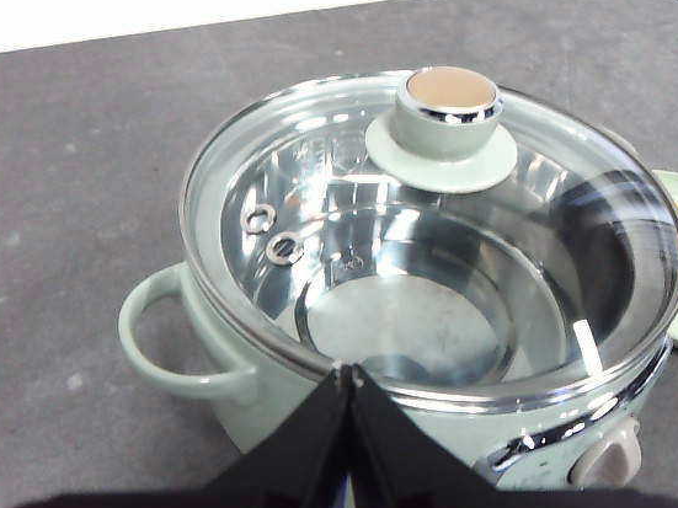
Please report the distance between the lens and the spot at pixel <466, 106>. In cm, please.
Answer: 23
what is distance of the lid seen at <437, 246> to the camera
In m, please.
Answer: 0.39
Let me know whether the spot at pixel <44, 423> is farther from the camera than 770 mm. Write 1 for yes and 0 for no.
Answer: 0
